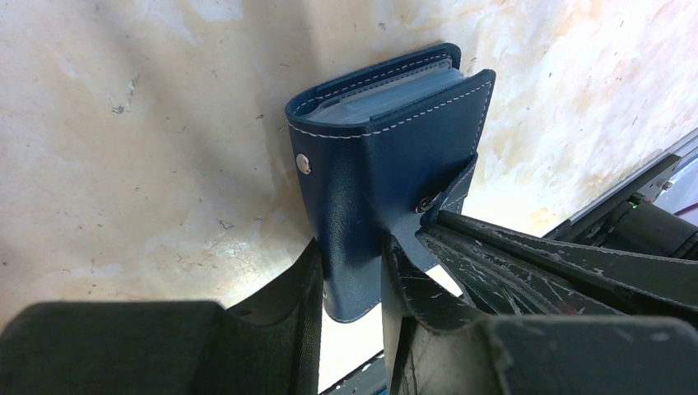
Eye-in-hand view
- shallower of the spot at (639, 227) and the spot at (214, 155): The spot at (214, 155).
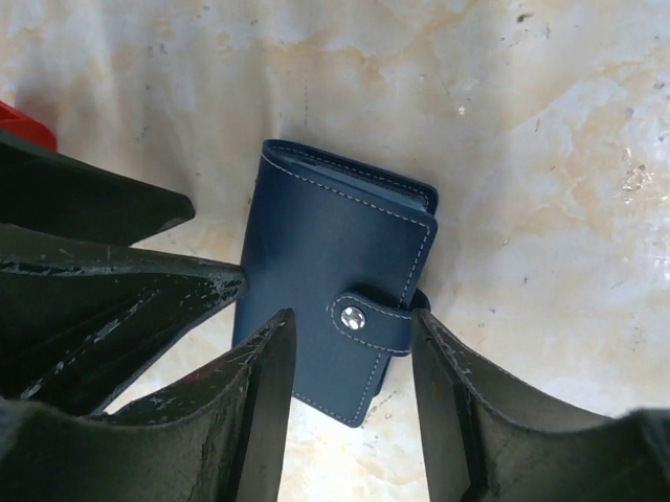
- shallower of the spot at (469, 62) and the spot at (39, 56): The spot at (469, 62).
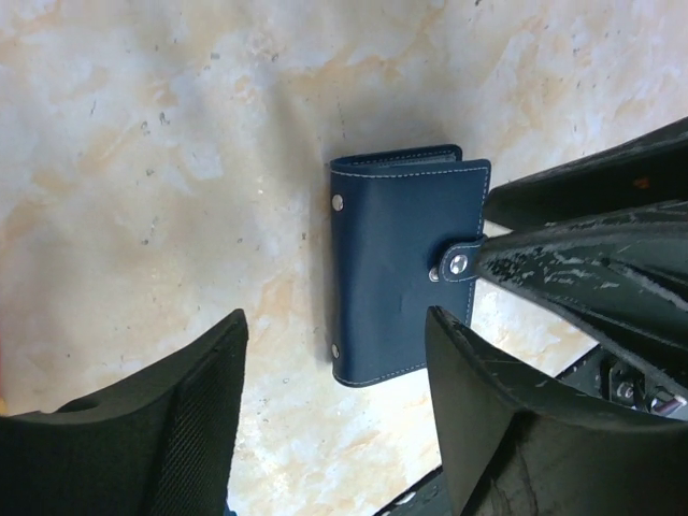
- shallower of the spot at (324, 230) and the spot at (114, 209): The spot at (114, 209).
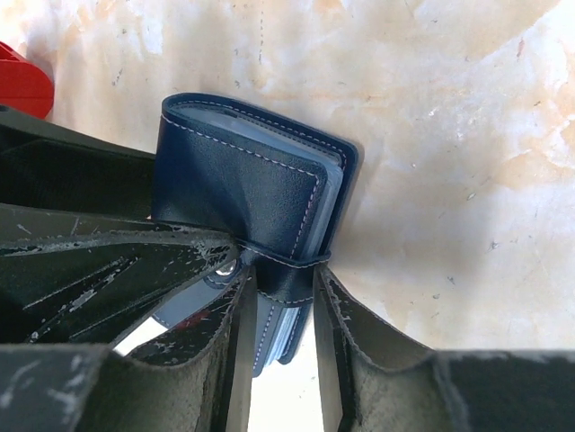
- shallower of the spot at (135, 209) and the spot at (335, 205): The spot at (335, 205).
